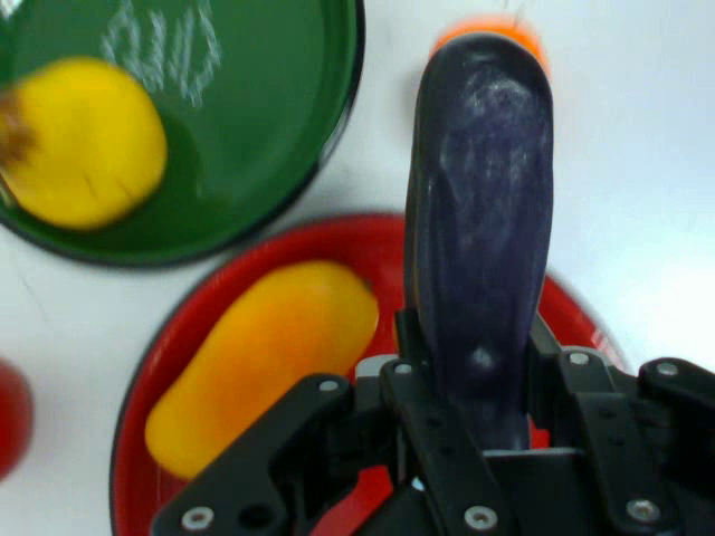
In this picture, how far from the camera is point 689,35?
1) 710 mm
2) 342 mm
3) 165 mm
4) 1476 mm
2) 342 mm
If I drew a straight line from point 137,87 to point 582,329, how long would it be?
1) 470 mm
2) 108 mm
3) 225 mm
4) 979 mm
3) 225 mm
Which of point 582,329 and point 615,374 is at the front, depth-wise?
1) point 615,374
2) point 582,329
1) point 615,374
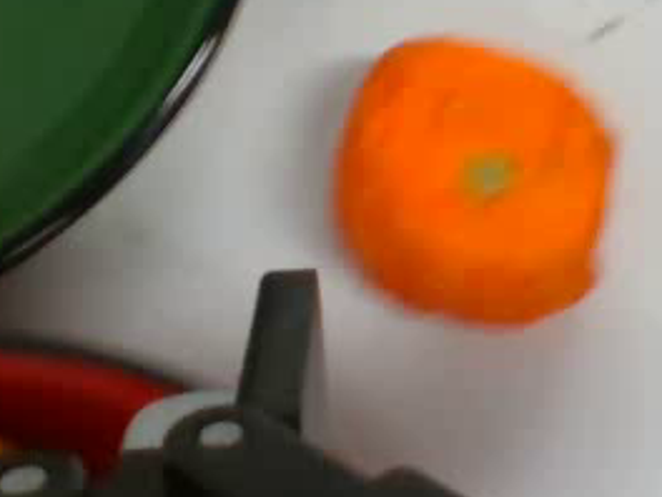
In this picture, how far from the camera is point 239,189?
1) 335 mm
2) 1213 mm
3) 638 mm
1) 335 mm
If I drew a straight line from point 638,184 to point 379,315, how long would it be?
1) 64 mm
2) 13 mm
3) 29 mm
1) 64 mm
